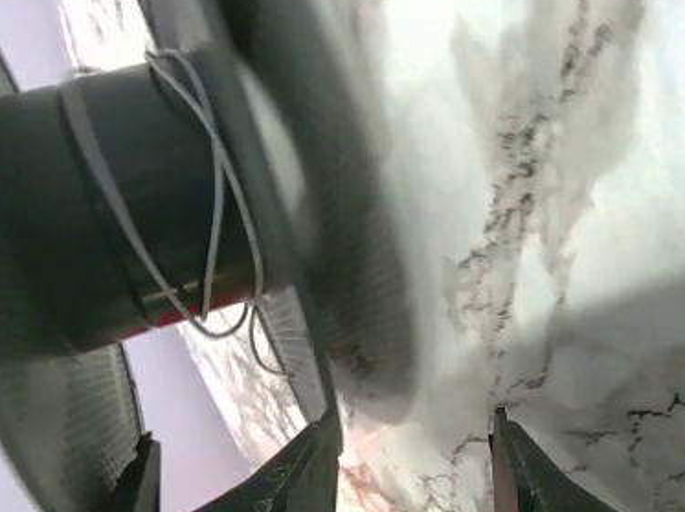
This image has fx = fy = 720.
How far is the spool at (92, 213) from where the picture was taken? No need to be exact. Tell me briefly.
Approximately 194 mm.
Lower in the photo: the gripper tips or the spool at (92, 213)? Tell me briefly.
The gripper tips are lower in the photo.
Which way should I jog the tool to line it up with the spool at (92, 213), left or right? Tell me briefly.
Confirmed: left.
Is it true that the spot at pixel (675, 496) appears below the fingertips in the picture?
Yes.
